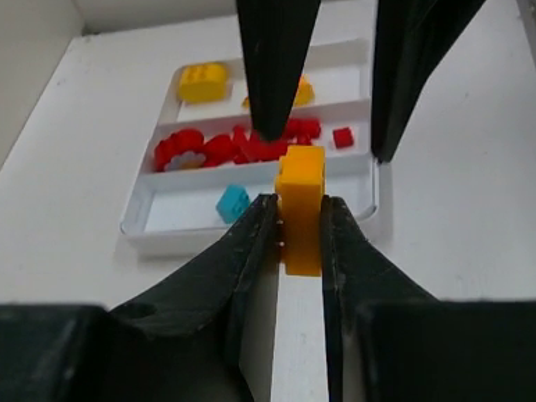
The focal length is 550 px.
Were both items moved onto the same ray from the camera without changing their distances, which would be the occluded one, the small orange lego @ [302, 167] or the small red block @ [345, 139]?
a. the small orange lego b. the small red block
b
If you set aside whichever of the small orange lego @ [302, 167] and the small red block @ [345, 139] is farther from the camera, is the small orange lego @ [302, 167] what remains?
a. no b. yes
b
